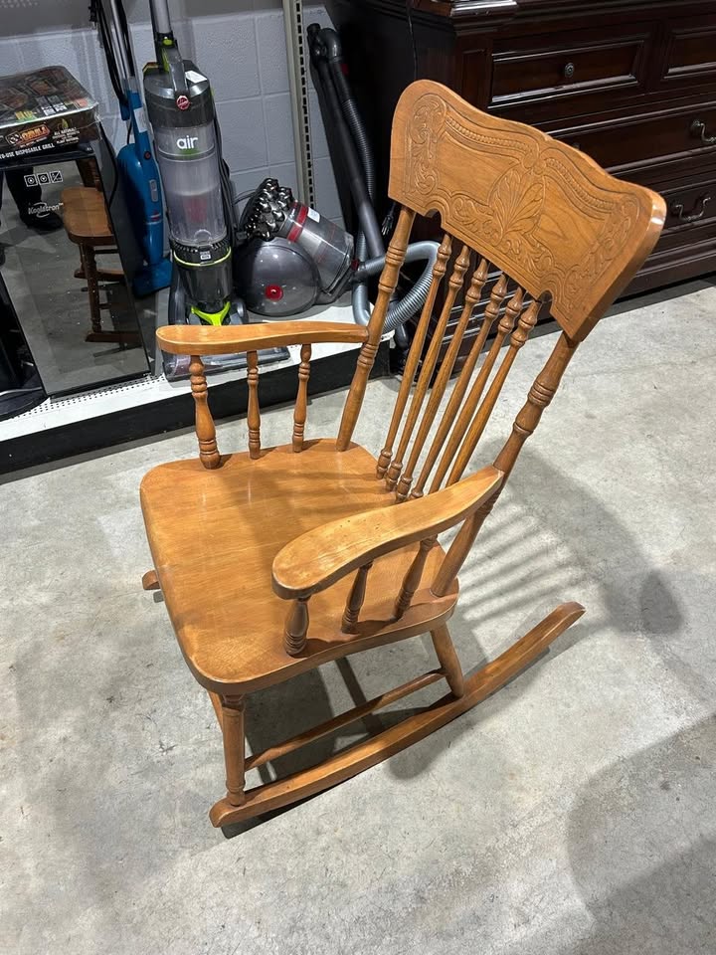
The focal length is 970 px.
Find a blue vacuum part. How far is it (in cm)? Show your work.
Pixel: (143, 201)
Opposite edges: (131, 90), (155, 290)
Span in pixels = sqrt((155 - 131)**2 + (290 - 90)**2) = 201 px
Real span ~ 48.0 cm
Depth = focal length * real span / span in pixels = 970 * 48.0 / 201 = 231.6 cm
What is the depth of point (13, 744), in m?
1.65
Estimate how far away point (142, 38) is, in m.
2.17
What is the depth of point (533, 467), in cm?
213.8
